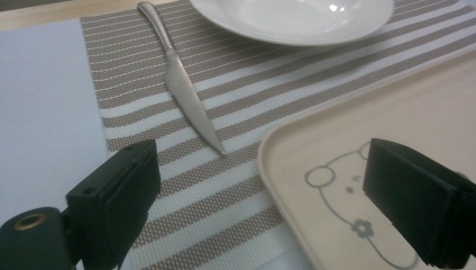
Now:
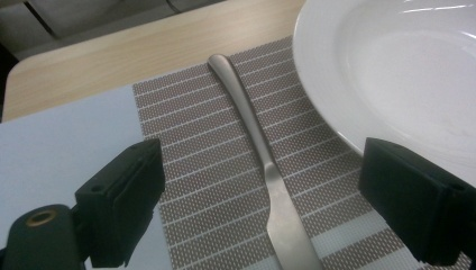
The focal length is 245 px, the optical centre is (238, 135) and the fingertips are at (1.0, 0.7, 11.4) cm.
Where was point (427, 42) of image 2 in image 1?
out of view
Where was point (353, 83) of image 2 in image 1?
[231, 11]
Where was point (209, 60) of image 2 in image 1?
[138, 5]
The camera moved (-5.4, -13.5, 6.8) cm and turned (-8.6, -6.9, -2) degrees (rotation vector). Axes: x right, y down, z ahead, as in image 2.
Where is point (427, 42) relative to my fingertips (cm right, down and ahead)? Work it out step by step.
In image 1: out of view, so can't triangulate
Depth by eye ≈ 19.3 cm
Right of the camera ≈ 15.1 cm
Down from the camera ≈ -7.4 cm
Offset = (right, down, depth) − fingertips = (15.1, -7.4, 19.3) − (1.0, 0.7, 11.4) = (14.1, -8.1, 7.9) cm
Between the fingers? no
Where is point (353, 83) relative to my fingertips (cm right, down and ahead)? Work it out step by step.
In image 1: (231, 11)
Lens distortion: small
With the camera's turn undone = (231, 11) rotated by (8.6, 6.9, 2) degrees = (267, -40)
Parallax in y = -40 − 83 = -123 px
Pixels from centre = -40 − 135 = -175 px
Depth = (focal length × move down − pixels from centre × move ahead) / parallax = (245 × (-13.5) − (-175) × 6.8) / (-123) = (-3307.5 − (-1190)) / (-123) = -2117.5 / (-123) = 17.2 cm
Right of the camera = (x − centre x) × depth / focal length = (353 − 238) × 17.2 / 245 = 8.1 cm
Down from the camera = (y − centre y) × depth / focal length = (83 − 135) × 17.2 / 245 = -3.7 cm
Offset = (right, down, depth) − fingertips = (8.1, -3.7, 17.2) − (1.0, 0.7, 11.4) = (7.1, -4.4, 5.8) cm
Between the fingers? no
